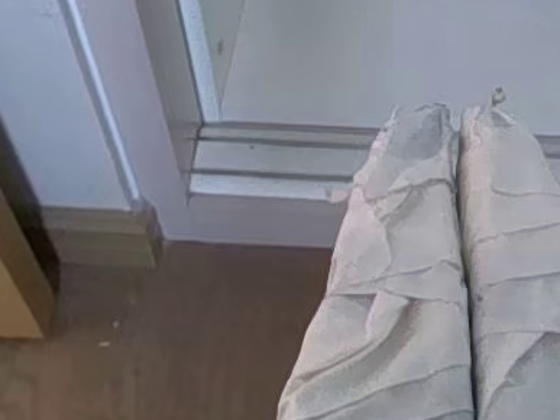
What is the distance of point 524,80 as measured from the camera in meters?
0.964

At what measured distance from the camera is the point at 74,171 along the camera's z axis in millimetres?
867

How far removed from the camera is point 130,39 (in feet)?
2.443

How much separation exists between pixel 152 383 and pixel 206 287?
0.109 meters

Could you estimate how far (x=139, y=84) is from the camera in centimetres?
78.7

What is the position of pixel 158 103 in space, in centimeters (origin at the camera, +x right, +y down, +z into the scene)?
(-10.1, -9.0, 80.5)

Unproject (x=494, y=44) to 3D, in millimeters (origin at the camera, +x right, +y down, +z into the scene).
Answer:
(232, -179, 1004)

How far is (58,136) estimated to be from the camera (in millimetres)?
826

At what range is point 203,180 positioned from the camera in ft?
3.048

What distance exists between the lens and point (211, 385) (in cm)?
87.4

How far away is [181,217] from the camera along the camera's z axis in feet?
3.091

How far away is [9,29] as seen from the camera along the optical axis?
0.726 m

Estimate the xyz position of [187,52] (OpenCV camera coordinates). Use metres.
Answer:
(-0.086, -0.148, 0.894)
